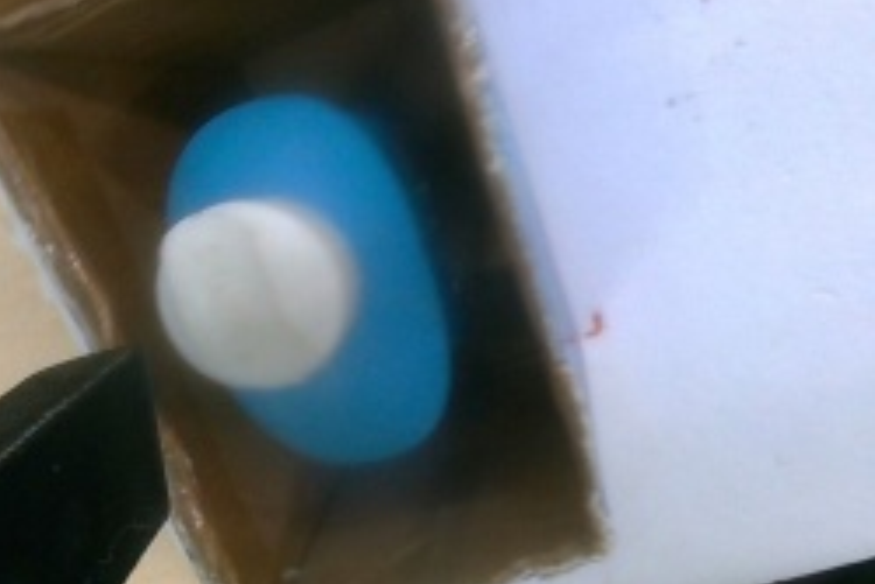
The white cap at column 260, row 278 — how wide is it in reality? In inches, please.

1.3

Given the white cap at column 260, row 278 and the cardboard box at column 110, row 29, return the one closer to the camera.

white cap

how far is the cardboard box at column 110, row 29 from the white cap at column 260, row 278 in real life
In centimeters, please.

9.3

